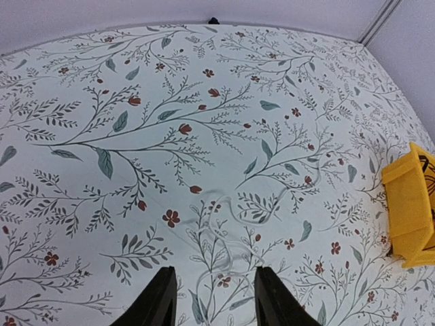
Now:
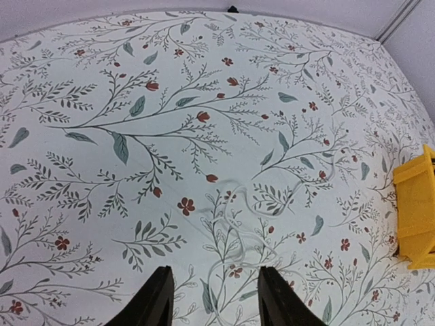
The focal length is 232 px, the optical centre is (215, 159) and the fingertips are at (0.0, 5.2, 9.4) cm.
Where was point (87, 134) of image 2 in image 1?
[72, 150]
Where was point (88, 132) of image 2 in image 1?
[73, 148]
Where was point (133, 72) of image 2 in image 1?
[116, 88]
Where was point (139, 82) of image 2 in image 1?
[122, 98]
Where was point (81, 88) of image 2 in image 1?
[66, 106]
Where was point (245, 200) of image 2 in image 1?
[230, 210]
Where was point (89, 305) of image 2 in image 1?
[80, 319]
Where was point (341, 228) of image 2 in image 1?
[330, 232]
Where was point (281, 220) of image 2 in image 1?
[267, 227]
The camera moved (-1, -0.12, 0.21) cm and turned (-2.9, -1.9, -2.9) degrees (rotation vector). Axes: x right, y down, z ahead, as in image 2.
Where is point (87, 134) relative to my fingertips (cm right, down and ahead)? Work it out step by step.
In image 1: (72, 150)
Lens distortion: too large to triangulate
Estimated depth ≈ 22.2 cm
Right of the camera ≈ -13.7 cm
Down from the camera ≈ -2.7 cm
Offset = (right, down, depth) - fingertips = (-13.7, -2.7, 22.2) - (0.0, 5.2, 9.4) = (-13.7, -7.9, 12.8) cm
Between the fingers? no
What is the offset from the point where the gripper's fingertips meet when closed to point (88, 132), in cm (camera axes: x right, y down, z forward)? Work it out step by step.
In image 1: (73, 148)
Lens distortion: too large to triangulate
Estimated depth ≈ 22.4 cm
Right of the camera ≈ -13.7 cm
Down from the camera ≈ -3.0 cm
Offset = (right, down, depth) - fingertips = (-13.7, -3.0, 22.4) - (0.0, 5.2, 9.4) = (-13.7, -8.2, 13.0) cm
Between the fingers? no
